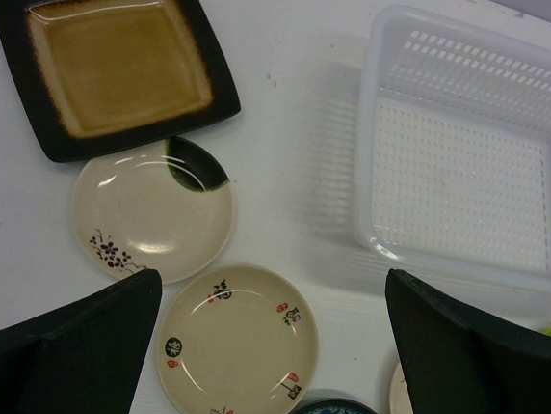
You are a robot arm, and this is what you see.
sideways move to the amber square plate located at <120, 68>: Left 0.166 metres.
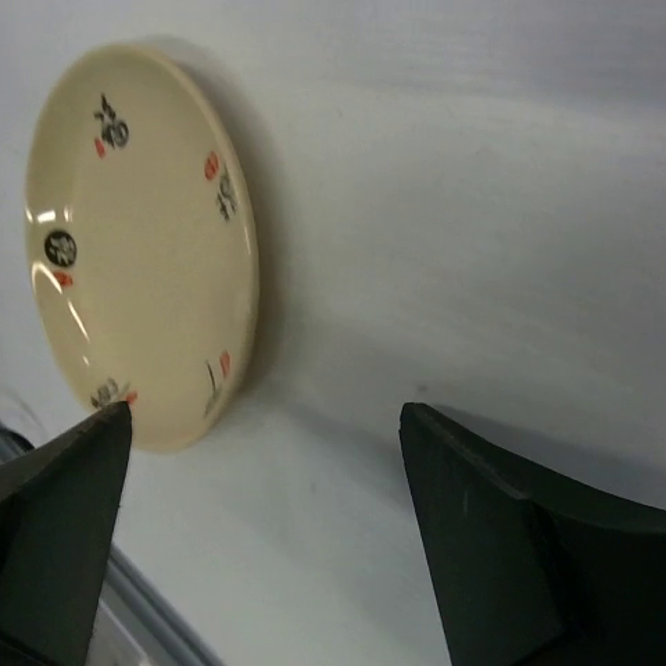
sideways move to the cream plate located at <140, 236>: Left 0.049 metres.
